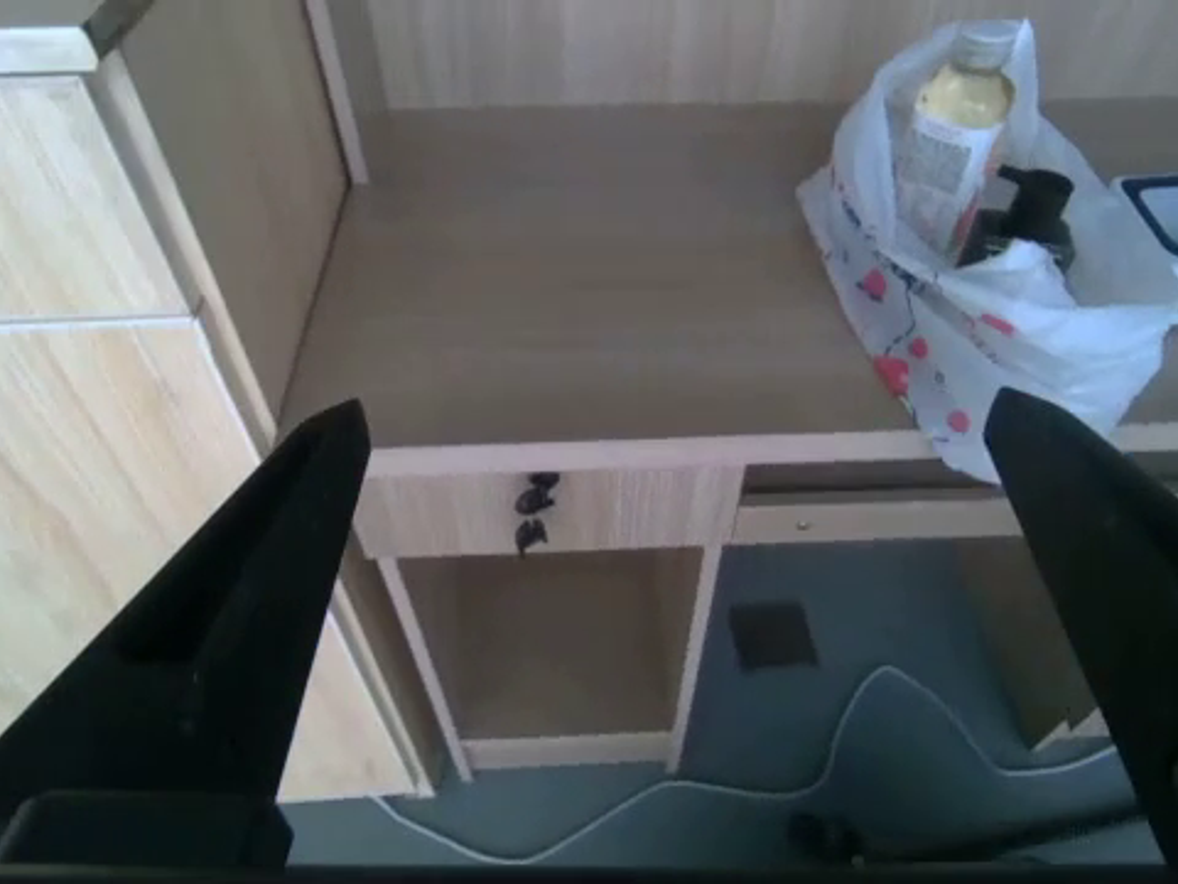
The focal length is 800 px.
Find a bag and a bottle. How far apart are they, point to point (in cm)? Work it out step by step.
Bag: at (973, 330), depth: about 46.1 cm
Bottle: at (950, 151), depth: about 53.6 cm
Gap in the image plane: about 13.5 cm
Depth gap = 53.6 - 46.1 = 7.5 cm
Distance = sqrt(gap in the image plane^2 + depth gap^2) = sqrt(13.5^2 + 7.5^2) = 15.4 cm
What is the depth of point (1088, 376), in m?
0.437
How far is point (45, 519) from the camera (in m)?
0.504
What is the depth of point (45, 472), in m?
0.475
